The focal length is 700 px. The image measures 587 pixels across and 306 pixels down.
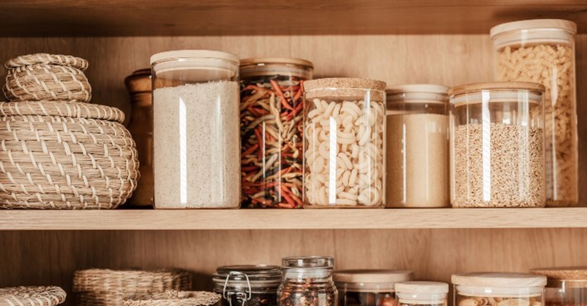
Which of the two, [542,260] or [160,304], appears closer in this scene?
[160,304]

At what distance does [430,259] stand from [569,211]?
0.36 metres

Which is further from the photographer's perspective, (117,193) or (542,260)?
(542,260)

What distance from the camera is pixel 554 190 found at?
3.78ft

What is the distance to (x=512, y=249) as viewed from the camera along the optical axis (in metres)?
1.37

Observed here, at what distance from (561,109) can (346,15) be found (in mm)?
399

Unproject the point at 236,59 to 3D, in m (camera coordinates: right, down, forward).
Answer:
(-0.09, -0.15, 1.14)

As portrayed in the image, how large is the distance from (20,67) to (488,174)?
0.76 meters

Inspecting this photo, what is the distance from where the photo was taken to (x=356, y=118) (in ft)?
3.64

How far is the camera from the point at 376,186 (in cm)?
111

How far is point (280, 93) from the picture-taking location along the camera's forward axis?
1.18 m

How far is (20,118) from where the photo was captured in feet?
3.59

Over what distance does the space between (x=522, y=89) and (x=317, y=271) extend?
1.43 ft

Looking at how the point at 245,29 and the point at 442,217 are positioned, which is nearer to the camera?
the point at 442,217

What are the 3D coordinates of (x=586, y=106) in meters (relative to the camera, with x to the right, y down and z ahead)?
(0.57, -0.09, 1.36)

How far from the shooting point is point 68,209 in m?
1.08

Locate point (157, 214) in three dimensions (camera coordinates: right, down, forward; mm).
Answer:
(-206, 93, 1057)

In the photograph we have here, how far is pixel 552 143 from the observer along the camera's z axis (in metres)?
1.16

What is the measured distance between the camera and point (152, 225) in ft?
3.46

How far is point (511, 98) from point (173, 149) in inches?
21.3

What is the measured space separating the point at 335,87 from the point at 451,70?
1.17ft
